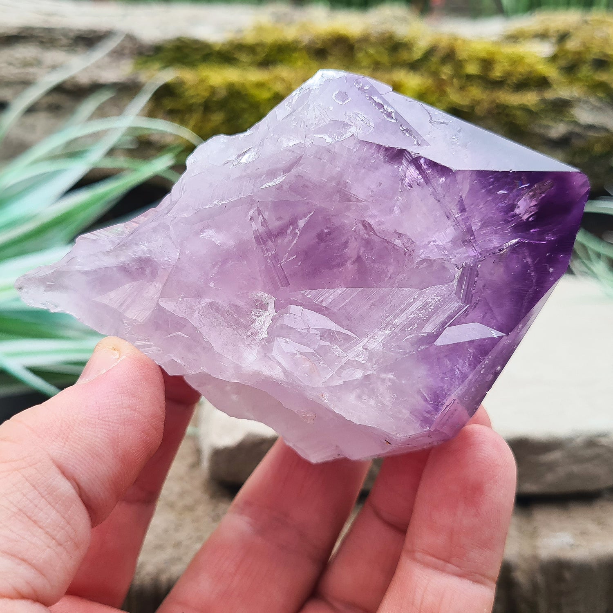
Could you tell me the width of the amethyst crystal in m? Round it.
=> 0.07 m
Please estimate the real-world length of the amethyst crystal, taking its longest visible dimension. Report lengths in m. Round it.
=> 0.10 m
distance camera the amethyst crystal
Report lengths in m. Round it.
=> 0.15 m
